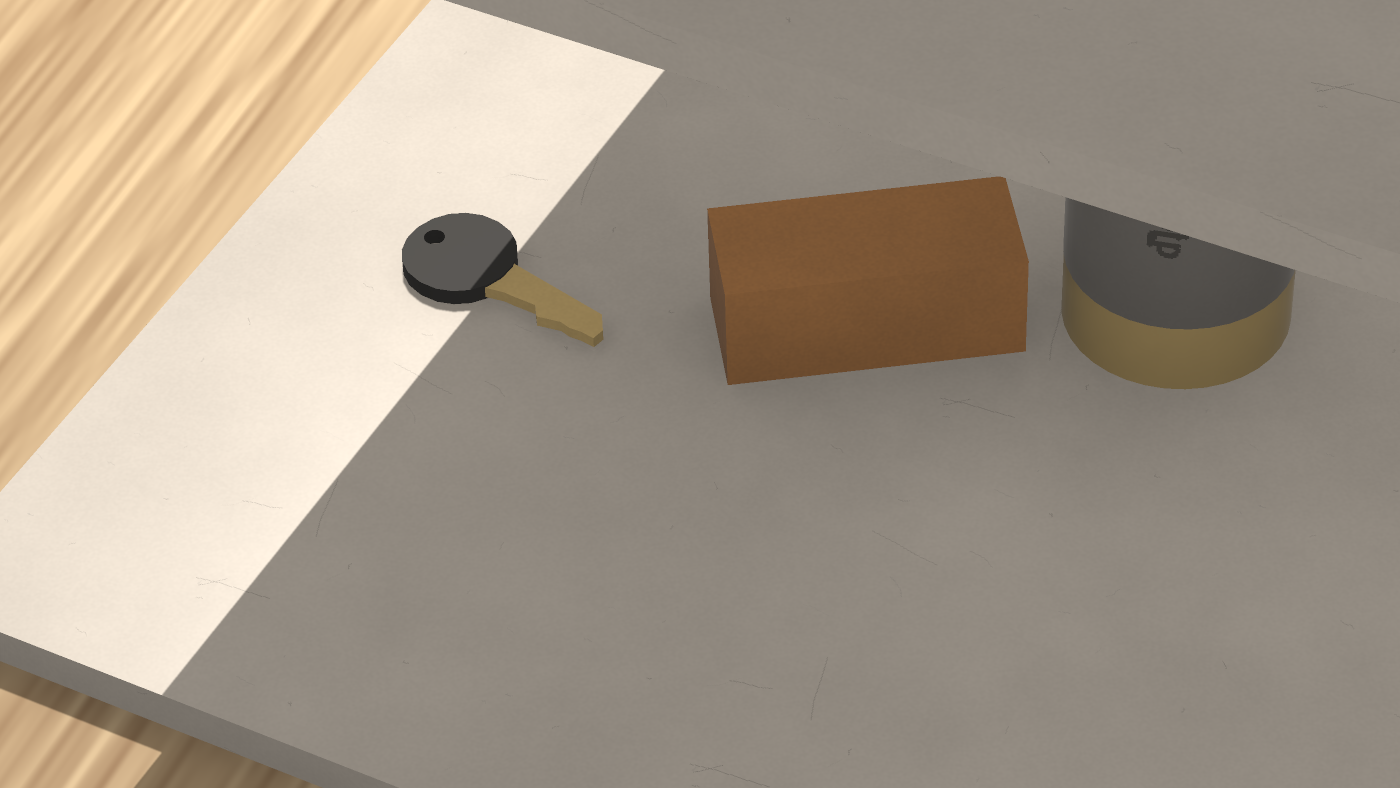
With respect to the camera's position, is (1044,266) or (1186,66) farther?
(1044,266)

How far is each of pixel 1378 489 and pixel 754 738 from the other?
0.407 ft

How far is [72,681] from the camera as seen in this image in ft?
2.513

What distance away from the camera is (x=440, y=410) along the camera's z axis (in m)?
0.803

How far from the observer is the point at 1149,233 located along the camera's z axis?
778mm

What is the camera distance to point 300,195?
33.33 inches

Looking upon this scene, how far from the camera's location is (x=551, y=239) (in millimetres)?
836

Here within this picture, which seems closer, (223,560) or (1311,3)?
(1311,3)

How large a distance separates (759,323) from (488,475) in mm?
56

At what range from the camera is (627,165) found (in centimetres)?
85.0

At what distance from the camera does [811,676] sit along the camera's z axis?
75.4 centimetres

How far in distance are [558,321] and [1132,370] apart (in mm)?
106

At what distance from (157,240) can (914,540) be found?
6.66 inches

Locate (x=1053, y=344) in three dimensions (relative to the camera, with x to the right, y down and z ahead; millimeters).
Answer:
(65, -9, 812)

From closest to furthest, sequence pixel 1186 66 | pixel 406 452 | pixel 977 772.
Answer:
1. pixel 1186 66
2. pixel 977 772
3. pixel 406 452

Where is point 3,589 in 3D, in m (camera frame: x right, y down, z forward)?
(-0.122, 0.034, 0.774)

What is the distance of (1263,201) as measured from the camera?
1.844ft
